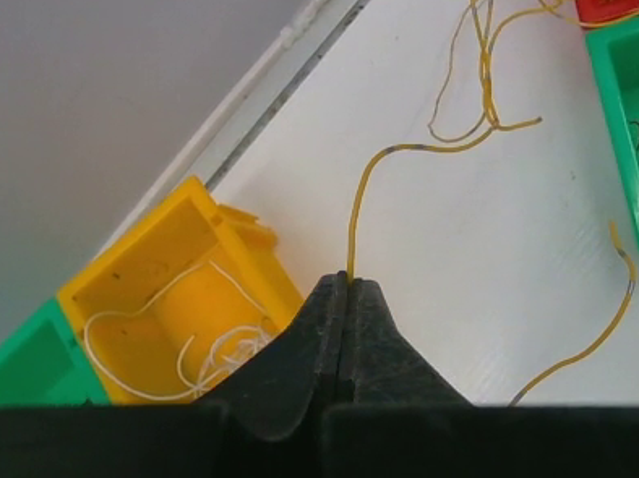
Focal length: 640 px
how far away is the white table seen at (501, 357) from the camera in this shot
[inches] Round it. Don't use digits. fifteen inches
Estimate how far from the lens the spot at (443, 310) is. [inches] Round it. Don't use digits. sixteen inches
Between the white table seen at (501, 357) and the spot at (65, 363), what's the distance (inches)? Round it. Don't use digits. twelve inches
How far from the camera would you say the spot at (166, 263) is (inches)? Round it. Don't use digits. seventeen inches
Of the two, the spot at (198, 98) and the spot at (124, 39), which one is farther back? the spot at (198, 98)
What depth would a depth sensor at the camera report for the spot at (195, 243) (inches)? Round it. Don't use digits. seventeen inches
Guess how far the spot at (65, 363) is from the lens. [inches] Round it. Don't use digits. nineteen inches
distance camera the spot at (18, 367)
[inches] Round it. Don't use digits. seventeen inches
